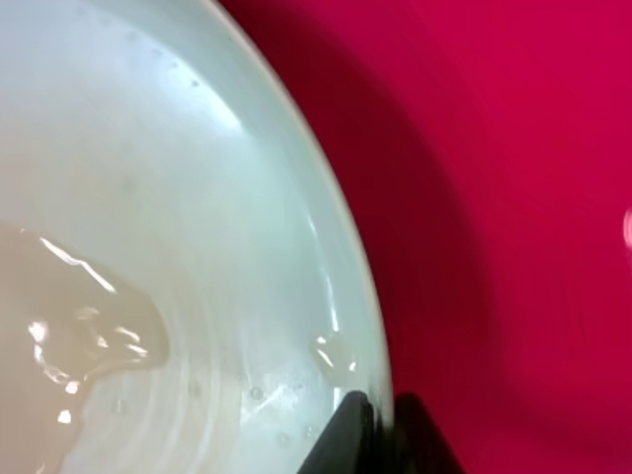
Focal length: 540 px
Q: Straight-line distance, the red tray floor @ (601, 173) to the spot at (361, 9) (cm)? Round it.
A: Approximately 5 centimetres.
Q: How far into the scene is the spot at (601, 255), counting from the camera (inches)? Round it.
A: Approximately 4 inches.
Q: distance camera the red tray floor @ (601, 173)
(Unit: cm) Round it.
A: Approximately 9 centimetres.
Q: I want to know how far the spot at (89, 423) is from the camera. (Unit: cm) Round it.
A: Approximately 12 centimetres.
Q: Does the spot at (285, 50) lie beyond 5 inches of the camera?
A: No.
